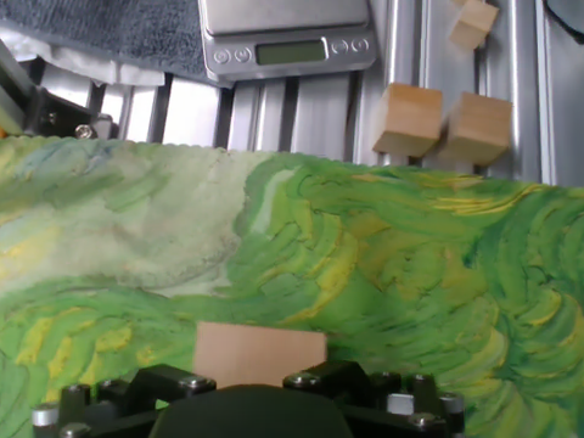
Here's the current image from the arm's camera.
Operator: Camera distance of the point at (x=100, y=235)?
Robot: Its depth is about 30.9 centimetres.
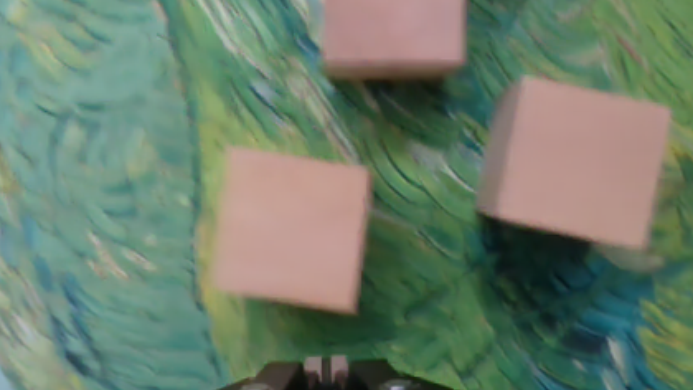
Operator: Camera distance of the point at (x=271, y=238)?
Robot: Its depth is about 30.5 centimetres.
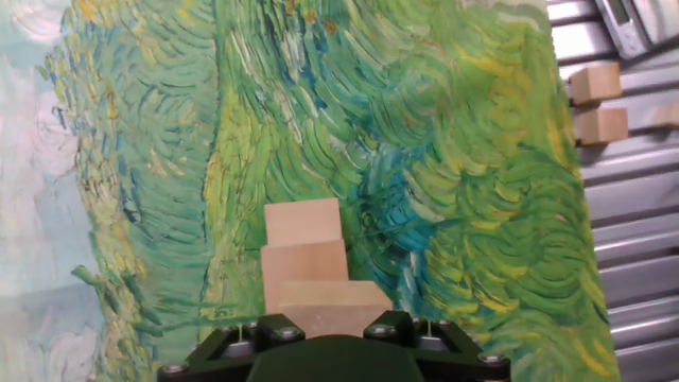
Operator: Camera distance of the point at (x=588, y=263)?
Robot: Its depth is about 46.4 centimetres.
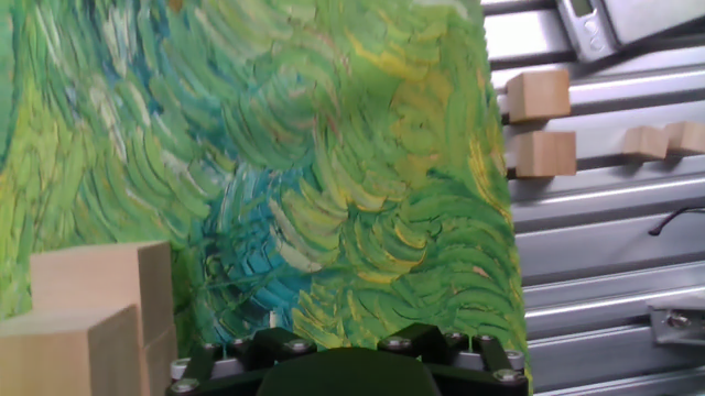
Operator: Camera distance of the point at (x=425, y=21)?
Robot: Its depth is about 35.4 centimetres.
